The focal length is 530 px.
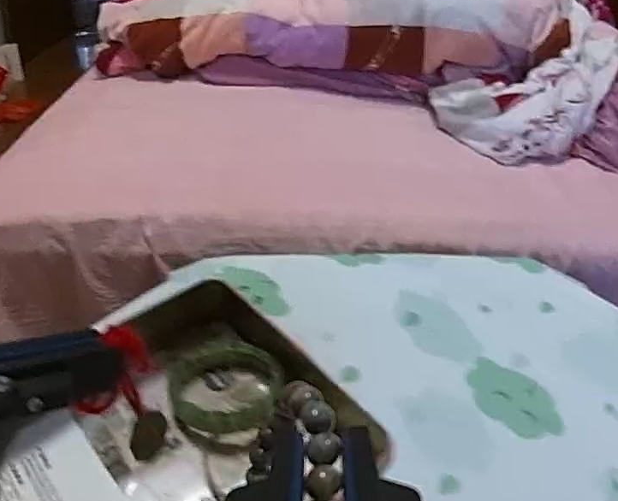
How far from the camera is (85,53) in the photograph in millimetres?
3011

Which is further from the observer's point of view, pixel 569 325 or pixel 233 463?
pixel 569 325

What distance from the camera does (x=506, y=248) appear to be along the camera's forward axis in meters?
0.704

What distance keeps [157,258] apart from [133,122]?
0.373 m

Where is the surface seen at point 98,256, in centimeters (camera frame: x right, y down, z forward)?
(-29.6, 0.3, 70.0)

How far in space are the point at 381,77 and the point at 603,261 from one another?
0.568m

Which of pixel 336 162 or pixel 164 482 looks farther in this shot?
pixel 336 162

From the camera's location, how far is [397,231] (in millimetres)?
703

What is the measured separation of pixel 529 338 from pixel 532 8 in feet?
2.766

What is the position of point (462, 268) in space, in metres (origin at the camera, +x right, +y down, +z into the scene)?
(0.114, 0.012, 0.378)

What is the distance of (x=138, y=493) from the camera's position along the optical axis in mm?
232

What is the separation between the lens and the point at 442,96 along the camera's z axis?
95.8 cm

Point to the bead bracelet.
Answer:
(319, 412)

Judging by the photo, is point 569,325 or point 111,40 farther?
point 111,40

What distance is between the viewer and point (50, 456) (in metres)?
0.239

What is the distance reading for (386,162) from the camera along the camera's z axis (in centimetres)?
82.6

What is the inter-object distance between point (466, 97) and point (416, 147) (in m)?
0.158

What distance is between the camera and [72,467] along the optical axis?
23.7 centimetres

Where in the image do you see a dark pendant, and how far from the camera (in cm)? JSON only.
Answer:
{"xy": [148, 433], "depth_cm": 25.9}
